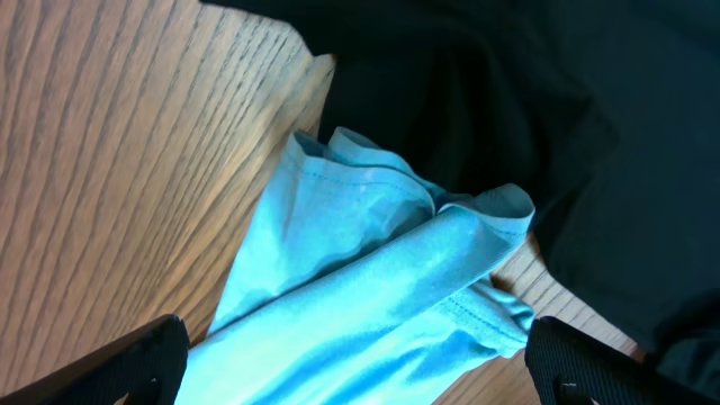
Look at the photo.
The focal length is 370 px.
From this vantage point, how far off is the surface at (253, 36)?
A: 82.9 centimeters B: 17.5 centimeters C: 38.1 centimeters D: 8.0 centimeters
B
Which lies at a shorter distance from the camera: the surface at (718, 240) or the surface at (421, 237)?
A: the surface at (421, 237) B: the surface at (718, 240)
A
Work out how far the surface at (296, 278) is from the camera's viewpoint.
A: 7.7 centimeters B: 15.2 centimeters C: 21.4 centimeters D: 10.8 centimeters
C
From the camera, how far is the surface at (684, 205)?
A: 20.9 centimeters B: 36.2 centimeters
A
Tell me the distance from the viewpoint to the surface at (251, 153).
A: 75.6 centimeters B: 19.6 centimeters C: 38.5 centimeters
B
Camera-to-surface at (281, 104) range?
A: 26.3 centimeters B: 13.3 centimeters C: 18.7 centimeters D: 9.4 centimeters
C
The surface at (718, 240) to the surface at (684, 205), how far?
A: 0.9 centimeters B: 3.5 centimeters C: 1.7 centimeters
B
